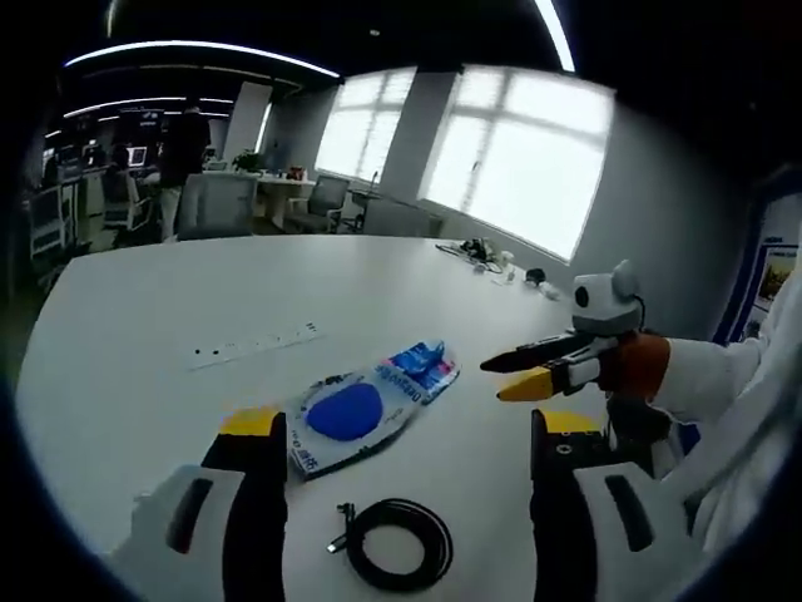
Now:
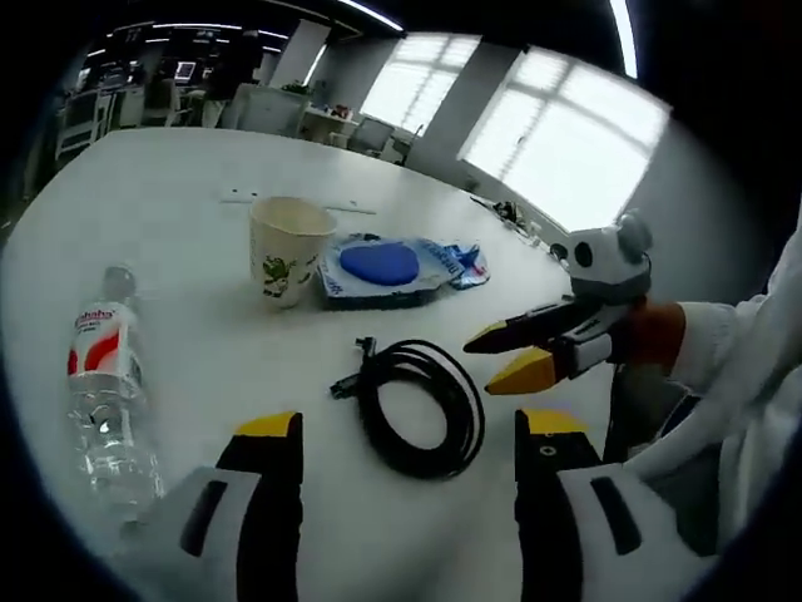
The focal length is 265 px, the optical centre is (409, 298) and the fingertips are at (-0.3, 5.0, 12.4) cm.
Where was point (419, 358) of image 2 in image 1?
[394, 510]
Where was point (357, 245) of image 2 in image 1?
[321, 397]
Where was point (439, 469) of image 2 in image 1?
[418, 585]
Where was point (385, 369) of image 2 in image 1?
[366, 522]
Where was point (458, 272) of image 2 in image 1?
[420, 399]
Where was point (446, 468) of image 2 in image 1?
[424, 583]
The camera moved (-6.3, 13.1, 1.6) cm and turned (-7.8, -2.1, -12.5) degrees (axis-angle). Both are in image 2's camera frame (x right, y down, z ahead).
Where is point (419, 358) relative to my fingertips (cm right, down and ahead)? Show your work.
Same point in image 1: (394, 510)
Lens distortion: too large to triangulate
Depth ≈ 22.7 cm
Right of the camera = (x − centre x) × depth / focal length = (419 − 409) × 22.7 / 265 = 0.9 cm
Down from the camera = (y − centre y) × depth / focal length = (358 − 298) × 22.7 / 265 = 5.1 cm
Offset = (right, down, depth) − fingertips = (0.9, 5.1, 22.7) − (-0.3, 5.0, 12.4) = (1.2, 0.1, 10.3) cm
Between the fingers? no
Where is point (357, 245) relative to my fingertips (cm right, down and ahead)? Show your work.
Same point in image 1: (321, 397)
Lens distortion: too large to triangulate
Depth ≈ 33.3 cm
Right of the camera ≈ -6.6 cm
Down from the camera ≈ -6.9 cm
Offset = (right, down, depth) − fingertips = (-6.6, -6.9, 33.3) − (-0.3, 5.0, 12.4) = (-6.3, -11.9, 20.9) cm
Between the fingers? no
